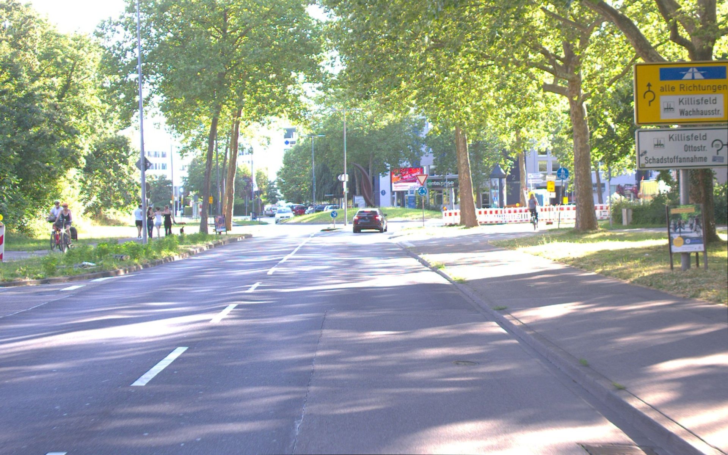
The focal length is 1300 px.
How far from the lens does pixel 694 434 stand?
8.21m

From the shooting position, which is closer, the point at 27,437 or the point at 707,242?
the point at 27,437

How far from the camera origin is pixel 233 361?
1258 centimetres

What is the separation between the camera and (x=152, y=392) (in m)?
10.3

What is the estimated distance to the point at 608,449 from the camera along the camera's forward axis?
8.25 metres

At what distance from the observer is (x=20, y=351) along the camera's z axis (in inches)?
542

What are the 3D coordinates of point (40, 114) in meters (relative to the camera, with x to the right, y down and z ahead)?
(-17.83, -5.97, 72.05)

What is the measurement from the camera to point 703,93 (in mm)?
23788

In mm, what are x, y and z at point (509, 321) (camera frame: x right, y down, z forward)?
(1977, 1319, 17439)

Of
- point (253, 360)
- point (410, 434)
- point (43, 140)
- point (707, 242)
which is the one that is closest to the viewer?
point (410, 434)

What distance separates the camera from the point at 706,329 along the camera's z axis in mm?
14575

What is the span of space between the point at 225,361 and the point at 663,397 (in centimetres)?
459

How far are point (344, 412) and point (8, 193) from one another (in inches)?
1969

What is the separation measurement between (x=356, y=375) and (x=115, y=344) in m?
3.90

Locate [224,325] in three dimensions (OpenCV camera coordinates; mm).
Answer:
(-1704, 1273, 16170)

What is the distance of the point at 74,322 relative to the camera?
1755 cm

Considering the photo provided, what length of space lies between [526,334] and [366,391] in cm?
557

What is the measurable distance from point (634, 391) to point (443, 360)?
307cm

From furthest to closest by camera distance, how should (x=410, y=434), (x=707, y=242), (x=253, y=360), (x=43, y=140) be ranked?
1. (x=43, y=140)
2. (x=707, y=242)
3. (x=253, y=360)
4. (x=410, y=434)

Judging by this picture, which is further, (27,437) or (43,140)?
(43,140)

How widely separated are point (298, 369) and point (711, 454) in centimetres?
505

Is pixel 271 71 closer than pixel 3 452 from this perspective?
No

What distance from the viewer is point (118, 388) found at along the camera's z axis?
10.5m
